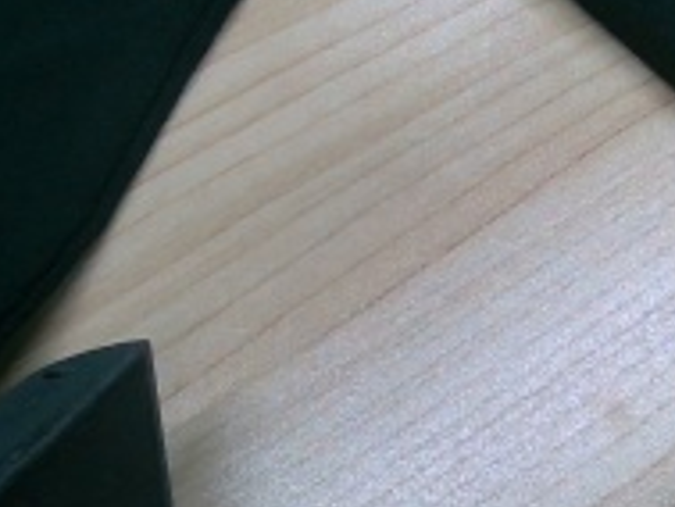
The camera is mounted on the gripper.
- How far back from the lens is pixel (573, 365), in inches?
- 4.0 in
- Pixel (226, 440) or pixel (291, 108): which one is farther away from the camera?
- Pixel (291, 108)
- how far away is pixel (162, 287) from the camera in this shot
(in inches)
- 4.6 in
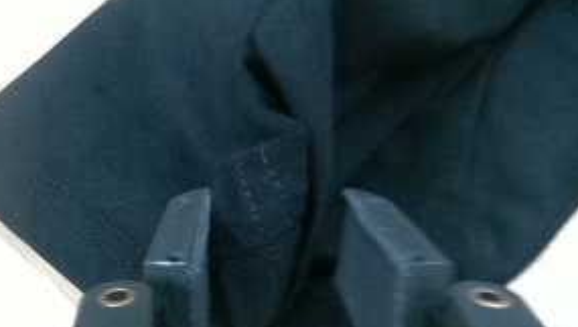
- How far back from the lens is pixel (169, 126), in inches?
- 5.9 in
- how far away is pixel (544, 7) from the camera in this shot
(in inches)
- 6.7 in
